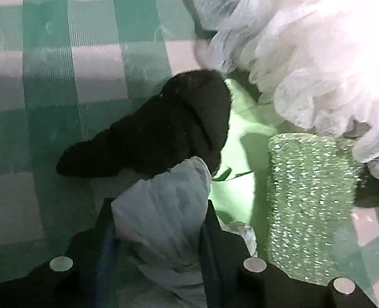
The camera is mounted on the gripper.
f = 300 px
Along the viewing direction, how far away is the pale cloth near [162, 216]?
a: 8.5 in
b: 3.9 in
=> b
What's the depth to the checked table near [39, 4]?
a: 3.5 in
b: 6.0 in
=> b
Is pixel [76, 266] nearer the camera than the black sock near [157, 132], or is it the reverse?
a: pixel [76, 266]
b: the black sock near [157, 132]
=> a
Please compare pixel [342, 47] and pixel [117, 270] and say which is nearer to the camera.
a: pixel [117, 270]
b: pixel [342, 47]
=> b
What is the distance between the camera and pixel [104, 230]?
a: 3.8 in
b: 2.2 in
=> a
